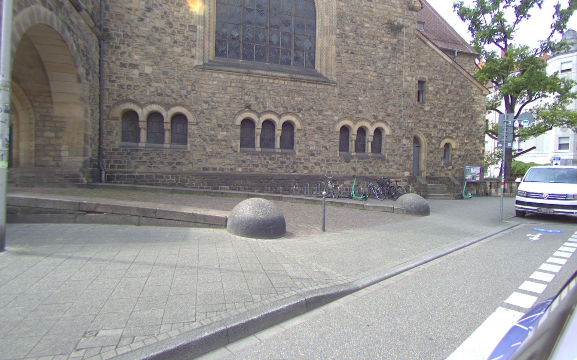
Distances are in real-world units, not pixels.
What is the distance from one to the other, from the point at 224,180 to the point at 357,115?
25.7ft

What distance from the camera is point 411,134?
56.1ft

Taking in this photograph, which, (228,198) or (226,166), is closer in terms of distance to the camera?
(228,198)

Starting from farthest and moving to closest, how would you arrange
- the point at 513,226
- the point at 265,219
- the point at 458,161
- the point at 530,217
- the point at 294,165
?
the point at 458,161 > the point at 294,165 > the point at 530,217 > the point at 513,226 > the point at 265,219

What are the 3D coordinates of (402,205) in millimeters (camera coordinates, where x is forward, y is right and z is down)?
(10863, 4302, 1027)

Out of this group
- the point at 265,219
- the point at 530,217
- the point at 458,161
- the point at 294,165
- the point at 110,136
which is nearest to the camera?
the point at 265,219

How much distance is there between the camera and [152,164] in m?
13.4

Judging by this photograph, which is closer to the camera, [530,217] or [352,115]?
[530,217]

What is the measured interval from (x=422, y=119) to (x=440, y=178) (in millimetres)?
3628

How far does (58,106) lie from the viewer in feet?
35.9

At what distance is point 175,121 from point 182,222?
8.75 metres

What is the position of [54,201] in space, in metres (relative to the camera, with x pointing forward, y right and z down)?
(6.38, -4.92, 0.52)

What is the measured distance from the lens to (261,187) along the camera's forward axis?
14692 millimetres

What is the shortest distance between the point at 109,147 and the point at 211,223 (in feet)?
29.6

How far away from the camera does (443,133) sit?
62.2ft

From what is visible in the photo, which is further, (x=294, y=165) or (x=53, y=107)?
(x=294, y=165)

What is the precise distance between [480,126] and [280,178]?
47.1ft

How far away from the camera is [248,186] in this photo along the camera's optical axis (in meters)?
14.5

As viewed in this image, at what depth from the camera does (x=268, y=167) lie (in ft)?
48.8

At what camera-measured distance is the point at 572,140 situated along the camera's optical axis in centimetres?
4162

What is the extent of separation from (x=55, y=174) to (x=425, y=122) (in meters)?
19.1

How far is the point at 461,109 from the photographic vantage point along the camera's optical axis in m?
19.3

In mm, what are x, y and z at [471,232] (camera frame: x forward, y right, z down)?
(7733, 4853, 1399)
